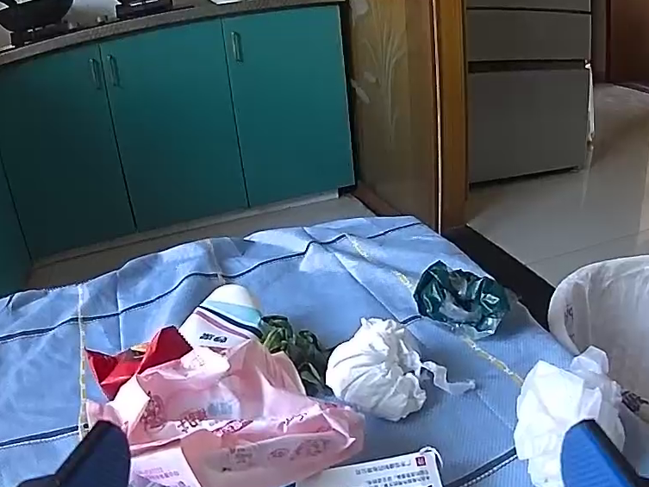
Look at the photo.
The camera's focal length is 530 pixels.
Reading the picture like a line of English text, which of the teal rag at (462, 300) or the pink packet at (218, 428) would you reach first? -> the pink packet
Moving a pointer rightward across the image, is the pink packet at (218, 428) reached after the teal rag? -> no
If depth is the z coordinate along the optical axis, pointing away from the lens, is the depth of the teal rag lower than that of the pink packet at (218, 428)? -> no
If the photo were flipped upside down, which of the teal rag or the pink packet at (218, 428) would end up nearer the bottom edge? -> the teal rag
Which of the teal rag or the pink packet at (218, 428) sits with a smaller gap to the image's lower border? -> the pink packet
